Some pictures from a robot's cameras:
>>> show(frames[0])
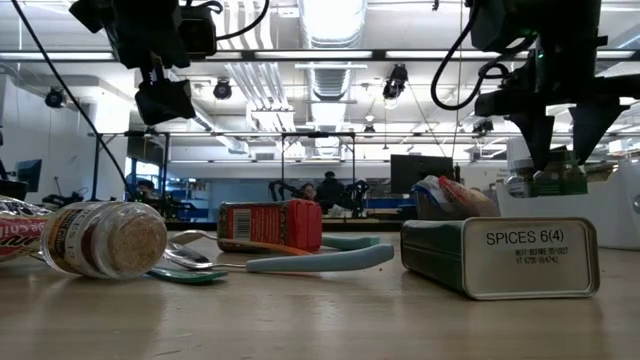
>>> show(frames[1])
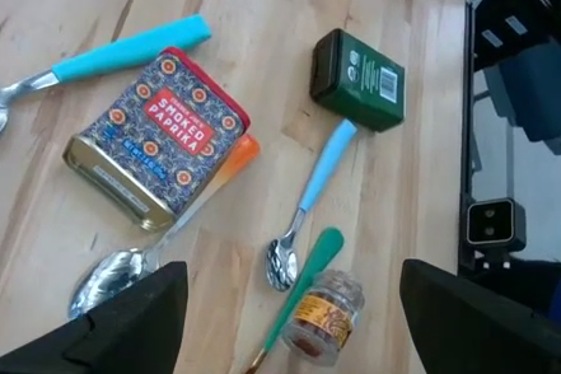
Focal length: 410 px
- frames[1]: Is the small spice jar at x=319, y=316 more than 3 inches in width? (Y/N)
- N.
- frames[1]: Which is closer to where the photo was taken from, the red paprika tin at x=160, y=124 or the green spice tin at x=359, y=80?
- The red paprika tin.
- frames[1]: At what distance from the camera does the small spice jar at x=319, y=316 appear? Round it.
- 10 inches.
